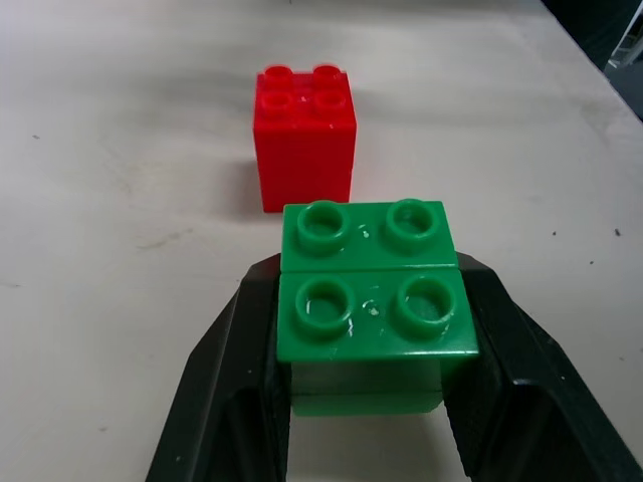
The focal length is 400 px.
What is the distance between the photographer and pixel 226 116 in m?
0.176

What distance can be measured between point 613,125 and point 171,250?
8.01 inches

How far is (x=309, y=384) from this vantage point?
0.234 feet

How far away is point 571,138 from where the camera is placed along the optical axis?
177mm

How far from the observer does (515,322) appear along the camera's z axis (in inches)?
2.64

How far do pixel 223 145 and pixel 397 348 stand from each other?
0.128 m

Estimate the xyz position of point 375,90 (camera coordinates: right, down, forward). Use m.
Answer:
(0.026, -0.073, 0.191)

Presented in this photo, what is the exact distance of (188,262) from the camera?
129 millimetres

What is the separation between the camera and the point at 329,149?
4.75 inches

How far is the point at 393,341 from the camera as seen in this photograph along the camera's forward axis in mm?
64

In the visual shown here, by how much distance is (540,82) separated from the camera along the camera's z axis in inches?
8.06

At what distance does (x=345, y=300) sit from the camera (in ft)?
0.216

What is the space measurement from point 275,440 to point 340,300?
0.026 metres

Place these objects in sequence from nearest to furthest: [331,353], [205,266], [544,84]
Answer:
[331,353]
[205,266]
[544,84]

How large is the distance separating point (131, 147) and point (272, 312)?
0.125m

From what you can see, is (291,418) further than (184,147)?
No

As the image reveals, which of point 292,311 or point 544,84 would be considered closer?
point 292,311

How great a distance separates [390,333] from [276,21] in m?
0.229

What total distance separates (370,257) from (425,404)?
3.2 centimetres

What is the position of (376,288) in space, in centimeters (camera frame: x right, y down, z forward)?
(0.9, 0.8, 6.9)

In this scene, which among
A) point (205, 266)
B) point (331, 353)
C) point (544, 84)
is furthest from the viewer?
point (544, 84)

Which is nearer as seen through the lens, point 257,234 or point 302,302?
point 302,302

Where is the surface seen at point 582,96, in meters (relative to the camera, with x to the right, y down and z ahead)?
(0.132, -0.074, 0.199)
